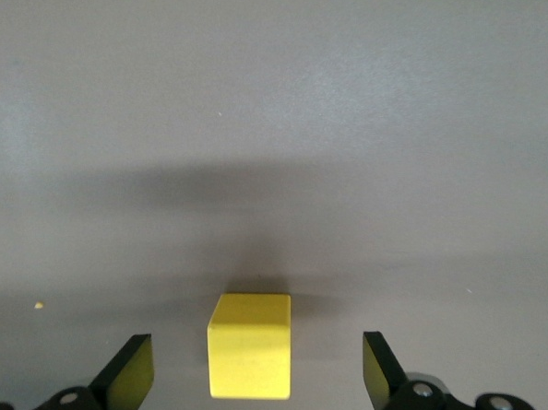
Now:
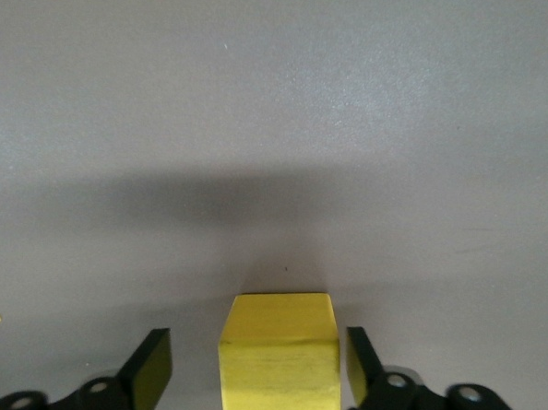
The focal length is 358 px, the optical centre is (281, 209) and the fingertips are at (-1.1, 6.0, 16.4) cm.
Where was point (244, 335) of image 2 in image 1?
[227, 323]
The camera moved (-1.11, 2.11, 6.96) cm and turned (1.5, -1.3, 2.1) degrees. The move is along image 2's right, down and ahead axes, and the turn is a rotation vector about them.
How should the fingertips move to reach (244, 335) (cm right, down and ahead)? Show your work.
In image 1: (227, 323)
Lens distortion: small
Without the rotation = (227, 323) rotated by (-1.5, 1.3, -2.1) degrees = (239, 335)
Disparity in x = 239 − 244 = -5 px, too small to triangulate
Depth ≈ 14.4 cm
Right of the camera = (x − centre x) × depth / focal length = (244 − 281) × 14.4 / 358 = -1.5 cm
Down from the camera = (y − centre y) × depth / focal length = (335 − 209) × 14.4 / 358 = 5.1 cm
From the fingertips = (right, down, depth) − fingertips = (-1.5, 5.1, 14.4) − (-1.1, 6.0, 16.4) = (-0.4, -0.9, -2.0) cm
Would closing now pinch that exact spot? maybe
